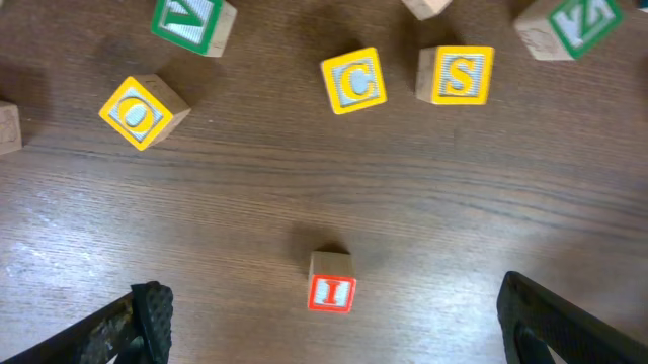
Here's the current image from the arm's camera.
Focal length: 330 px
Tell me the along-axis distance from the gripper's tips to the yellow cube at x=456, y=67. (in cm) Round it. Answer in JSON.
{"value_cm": 12}
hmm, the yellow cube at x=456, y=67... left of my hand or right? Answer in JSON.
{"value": "right"}
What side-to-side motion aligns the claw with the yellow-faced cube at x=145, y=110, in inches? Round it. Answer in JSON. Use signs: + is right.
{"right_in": -4}
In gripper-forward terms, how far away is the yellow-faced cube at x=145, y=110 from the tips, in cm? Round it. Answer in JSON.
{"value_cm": 11}
